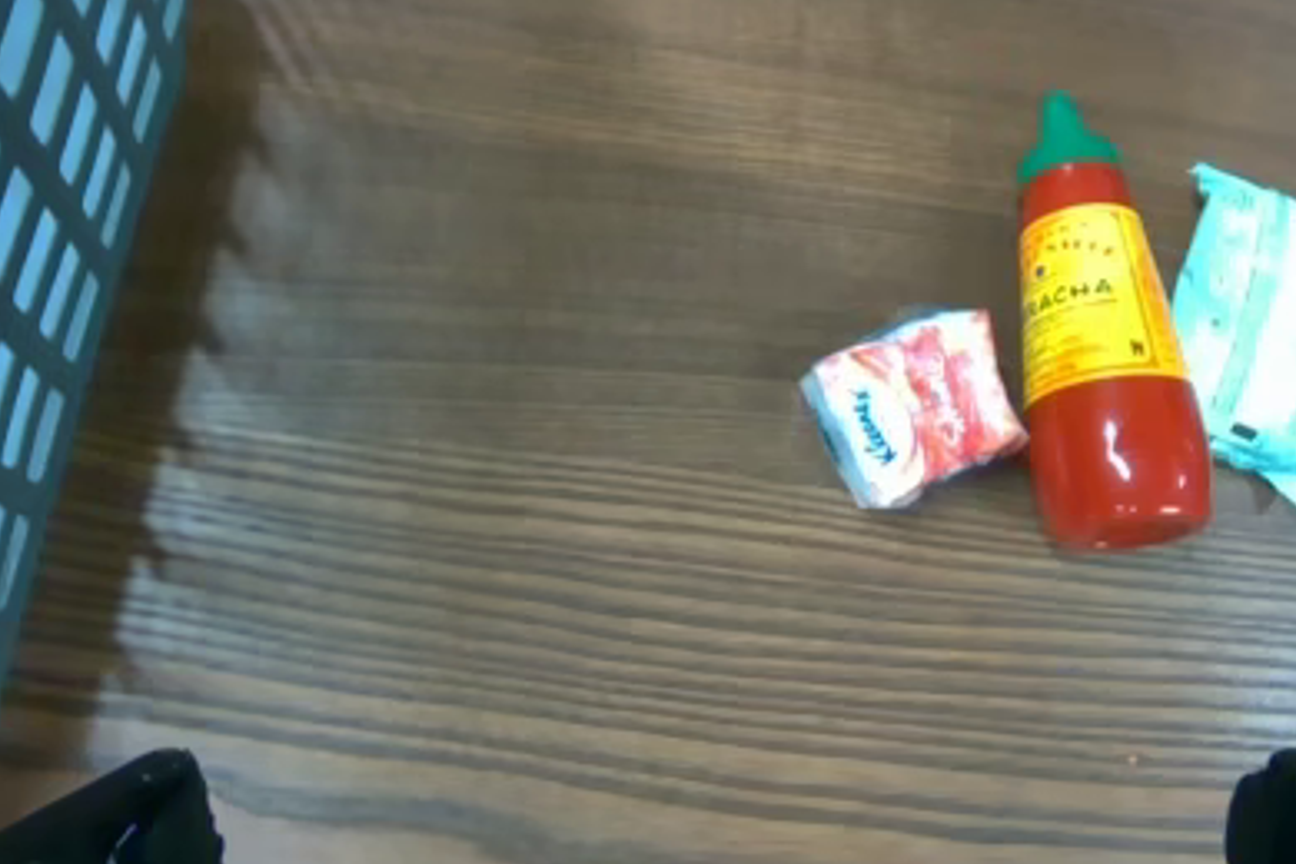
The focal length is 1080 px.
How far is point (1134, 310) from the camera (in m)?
0.381
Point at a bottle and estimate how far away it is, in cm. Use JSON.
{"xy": [1111, 400], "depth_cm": 37.0}
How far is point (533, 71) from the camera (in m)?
0.417
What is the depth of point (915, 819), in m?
0.376
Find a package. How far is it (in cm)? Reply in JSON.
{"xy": [1281, 254], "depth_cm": 42.8}
